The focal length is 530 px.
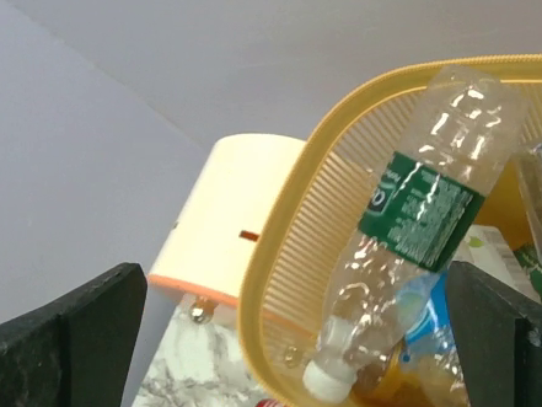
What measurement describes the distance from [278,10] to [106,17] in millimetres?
260

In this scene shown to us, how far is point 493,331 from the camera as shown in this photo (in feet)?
0.35

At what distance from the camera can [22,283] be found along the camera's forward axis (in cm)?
76.1

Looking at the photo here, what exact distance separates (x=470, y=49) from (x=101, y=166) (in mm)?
578

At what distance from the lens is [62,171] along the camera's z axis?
0.79 meters

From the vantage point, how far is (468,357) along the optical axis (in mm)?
125

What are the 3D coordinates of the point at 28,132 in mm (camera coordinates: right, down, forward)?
(-329, -98, 757)

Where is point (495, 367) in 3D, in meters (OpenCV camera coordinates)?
(0.046, 0.034, 0.106)

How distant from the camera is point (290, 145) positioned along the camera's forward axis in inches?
20.21

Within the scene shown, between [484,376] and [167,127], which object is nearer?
[484,376]

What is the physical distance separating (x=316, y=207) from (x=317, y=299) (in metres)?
0.07

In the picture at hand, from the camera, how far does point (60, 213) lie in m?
0.79

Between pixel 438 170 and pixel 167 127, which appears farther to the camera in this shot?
pixel 167 127

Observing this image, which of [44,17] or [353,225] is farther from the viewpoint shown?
[44,17]

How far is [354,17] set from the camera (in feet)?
1.58

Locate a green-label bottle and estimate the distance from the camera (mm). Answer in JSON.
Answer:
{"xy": [417, 208], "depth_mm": 305}

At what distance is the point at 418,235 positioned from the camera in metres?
0.31

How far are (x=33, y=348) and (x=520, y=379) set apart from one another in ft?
0.28
